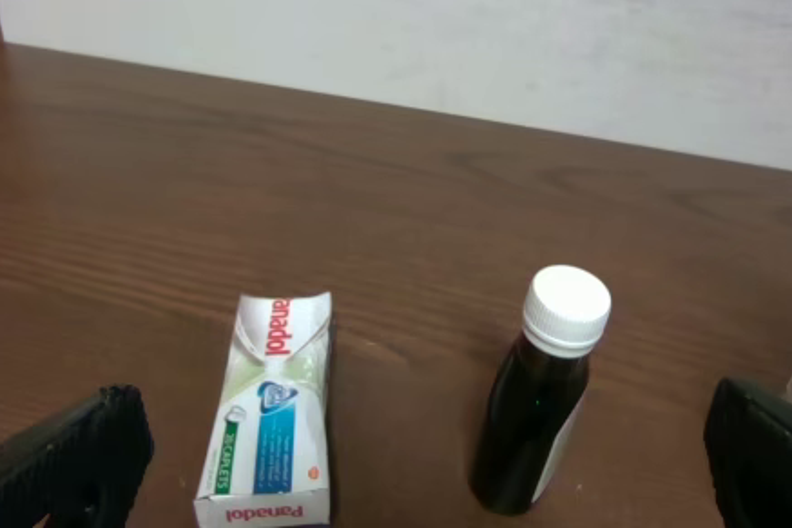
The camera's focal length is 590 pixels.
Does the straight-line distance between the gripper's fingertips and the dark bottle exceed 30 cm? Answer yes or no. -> no
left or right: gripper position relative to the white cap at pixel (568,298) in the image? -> left
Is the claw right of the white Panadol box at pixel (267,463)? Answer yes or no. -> yes
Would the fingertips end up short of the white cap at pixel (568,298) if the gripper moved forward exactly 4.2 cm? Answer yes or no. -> yes
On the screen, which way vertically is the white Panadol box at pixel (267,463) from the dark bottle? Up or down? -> down
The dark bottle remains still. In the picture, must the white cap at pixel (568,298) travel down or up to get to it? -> down
